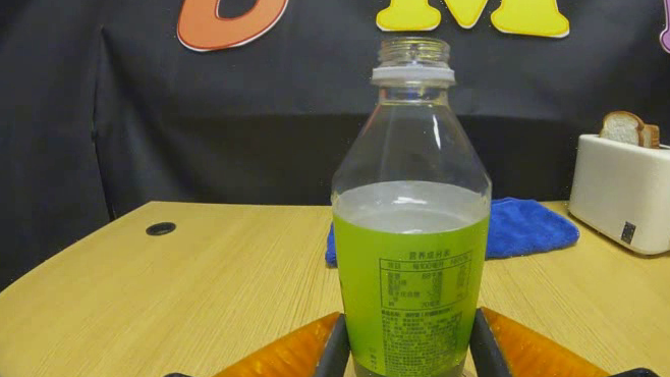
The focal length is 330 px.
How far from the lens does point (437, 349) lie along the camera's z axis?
0.334ft

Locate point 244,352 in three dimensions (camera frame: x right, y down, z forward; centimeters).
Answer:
(-7.3, 13.5, 20.8)

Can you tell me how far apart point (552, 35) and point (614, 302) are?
0.453m

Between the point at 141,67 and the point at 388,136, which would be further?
the point at 141,67

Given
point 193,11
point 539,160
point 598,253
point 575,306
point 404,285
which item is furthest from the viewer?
point 193,11

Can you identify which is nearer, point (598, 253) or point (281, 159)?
point (598, 253)

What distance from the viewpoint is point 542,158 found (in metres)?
0.437

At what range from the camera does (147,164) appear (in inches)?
23.97

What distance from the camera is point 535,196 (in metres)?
0.462

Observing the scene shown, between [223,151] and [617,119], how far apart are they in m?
0.632

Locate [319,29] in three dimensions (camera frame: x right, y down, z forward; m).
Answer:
(-0.038, -0.288, 0.468)

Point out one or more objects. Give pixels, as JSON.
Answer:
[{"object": "water bottle", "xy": [411, 250]}]

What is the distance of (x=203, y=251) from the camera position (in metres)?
0.386

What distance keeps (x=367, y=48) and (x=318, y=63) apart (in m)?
0.080

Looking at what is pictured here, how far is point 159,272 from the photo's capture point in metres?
0.328

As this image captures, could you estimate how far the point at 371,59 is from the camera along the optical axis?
0.457 m

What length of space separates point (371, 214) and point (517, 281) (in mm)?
253

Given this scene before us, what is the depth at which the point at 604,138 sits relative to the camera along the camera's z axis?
344mm
